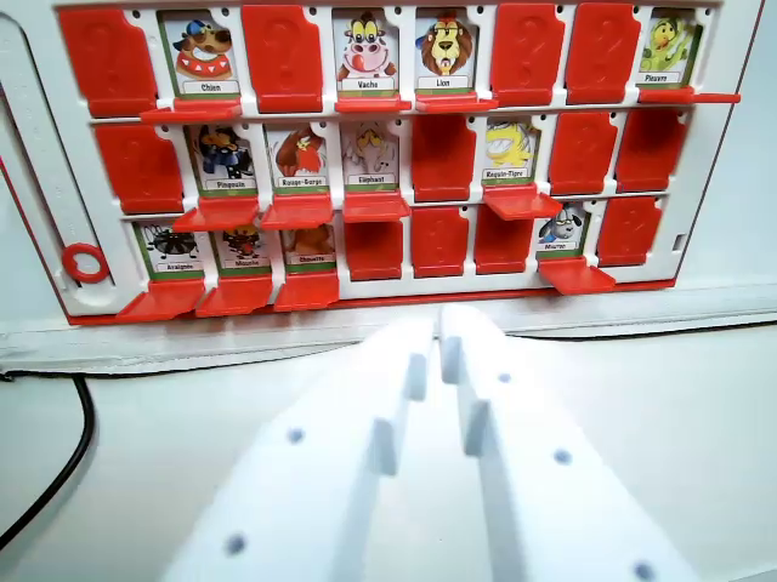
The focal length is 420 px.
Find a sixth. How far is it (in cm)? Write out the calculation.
Position in the image: (502, 240)
Opposite edges: (476, 239), (529, 243)
Size in the image = √((529 - 476)² + (243 - 239)²) = 53 px
Physical size ≈ 2.8 cm
Distance = focal length × physical size / size in the image = 420 × 2.8 / 53 = 22.2 cm
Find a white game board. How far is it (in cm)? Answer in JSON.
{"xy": [49, 182], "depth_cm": 17.8}
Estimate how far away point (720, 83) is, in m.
0.18
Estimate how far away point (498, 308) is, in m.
0.23
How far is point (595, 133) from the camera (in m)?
0.19
